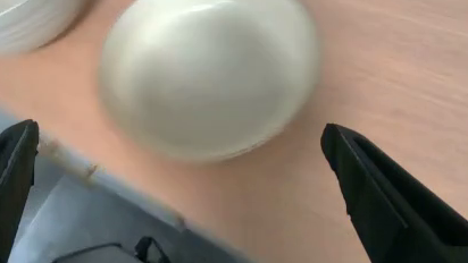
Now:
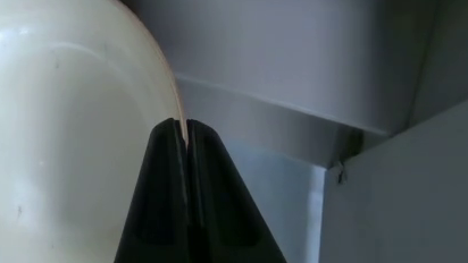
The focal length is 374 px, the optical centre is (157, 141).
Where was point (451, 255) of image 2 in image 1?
out of view
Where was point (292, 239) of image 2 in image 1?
out of view
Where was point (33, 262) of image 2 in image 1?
out of view
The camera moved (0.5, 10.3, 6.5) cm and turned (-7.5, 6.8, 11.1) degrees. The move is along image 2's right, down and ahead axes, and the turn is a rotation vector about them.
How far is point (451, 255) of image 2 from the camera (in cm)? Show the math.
Same point in image 1: out of view, so can't triangulate
Estimated depth ≈ 30.3 cm
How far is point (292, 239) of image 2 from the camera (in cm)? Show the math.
Same point in image 1: out of view, so can't triangulate
Estimated depth ≈ 84.9 cm
